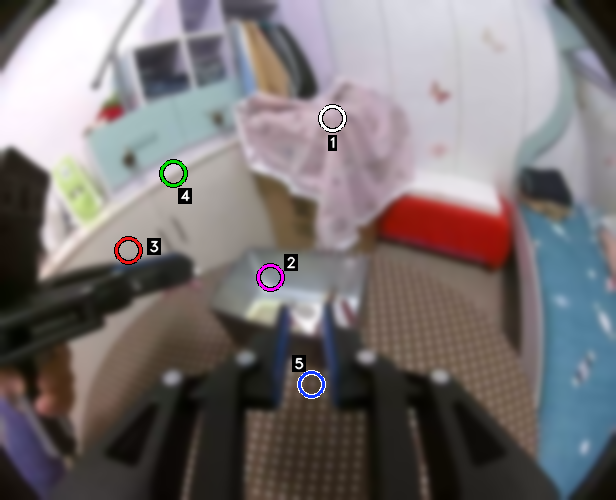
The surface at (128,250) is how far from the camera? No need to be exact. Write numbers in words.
sixty-five centimetres
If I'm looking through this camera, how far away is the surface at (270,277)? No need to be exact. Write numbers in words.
thirty centimetres
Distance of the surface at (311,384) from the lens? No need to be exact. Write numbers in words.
twenty-one centimetres
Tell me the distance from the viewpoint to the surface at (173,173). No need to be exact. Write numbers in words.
seventy-four centimetres
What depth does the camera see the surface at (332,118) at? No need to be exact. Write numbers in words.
sixty-eight centimetres
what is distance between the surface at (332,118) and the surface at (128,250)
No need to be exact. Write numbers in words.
eighty-two centimetres
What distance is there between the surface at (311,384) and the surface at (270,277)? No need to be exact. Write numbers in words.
fifteen centimetres
